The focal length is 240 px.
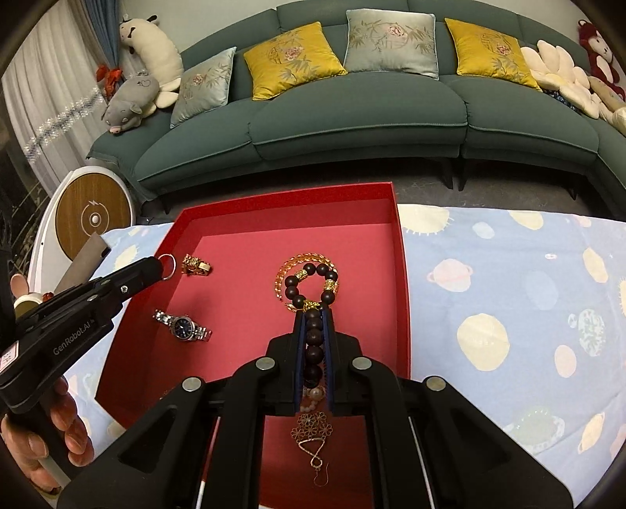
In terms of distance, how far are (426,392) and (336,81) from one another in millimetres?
970

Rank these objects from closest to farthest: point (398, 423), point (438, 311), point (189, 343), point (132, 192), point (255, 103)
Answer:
point (398, 423) < point (438, 311) < point (189, 343) < point (255, 103) < point (132, 192)

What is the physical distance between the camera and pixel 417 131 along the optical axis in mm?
591

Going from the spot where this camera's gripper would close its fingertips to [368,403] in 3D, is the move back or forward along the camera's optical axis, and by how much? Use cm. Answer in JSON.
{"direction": "back", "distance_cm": 6.8}

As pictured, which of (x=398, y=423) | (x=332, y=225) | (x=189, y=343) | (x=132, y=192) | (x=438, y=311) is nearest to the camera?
(x=398, y=423)

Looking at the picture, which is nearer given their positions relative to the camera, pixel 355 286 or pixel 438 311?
pixel 438 311

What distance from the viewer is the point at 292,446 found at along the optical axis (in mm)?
124

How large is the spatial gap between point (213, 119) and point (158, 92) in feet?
2.142

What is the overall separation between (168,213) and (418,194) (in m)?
1.296

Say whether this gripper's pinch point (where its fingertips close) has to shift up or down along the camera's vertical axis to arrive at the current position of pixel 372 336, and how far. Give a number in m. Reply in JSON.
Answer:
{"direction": "down", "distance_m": 0.024}

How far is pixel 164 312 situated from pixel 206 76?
1.242 meters

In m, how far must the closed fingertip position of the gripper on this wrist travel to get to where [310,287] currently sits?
0.077

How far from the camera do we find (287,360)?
0.080 m

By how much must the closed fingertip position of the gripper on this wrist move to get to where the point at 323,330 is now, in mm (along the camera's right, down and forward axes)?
(3, -3, -28)

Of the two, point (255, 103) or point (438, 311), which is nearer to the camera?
point (438, 311)

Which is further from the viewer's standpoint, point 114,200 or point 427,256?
point 114,200

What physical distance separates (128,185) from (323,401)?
1.346 metres

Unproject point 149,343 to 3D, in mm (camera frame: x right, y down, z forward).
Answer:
(-171, 93, 195)

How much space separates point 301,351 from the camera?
0.086 metres

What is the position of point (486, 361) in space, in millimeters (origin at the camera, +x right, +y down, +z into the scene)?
(124, 77, 127)

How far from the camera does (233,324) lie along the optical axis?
0.656 feet

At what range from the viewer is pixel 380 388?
6.3cm

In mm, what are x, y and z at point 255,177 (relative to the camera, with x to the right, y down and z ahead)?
(-295, -389, 1167)

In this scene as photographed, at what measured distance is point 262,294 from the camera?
0.214 metres

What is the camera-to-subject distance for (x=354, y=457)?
11.1 cm

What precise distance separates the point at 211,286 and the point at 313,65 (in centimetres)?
99.8

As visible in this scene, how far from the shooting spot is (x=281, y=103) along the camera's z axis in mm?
719
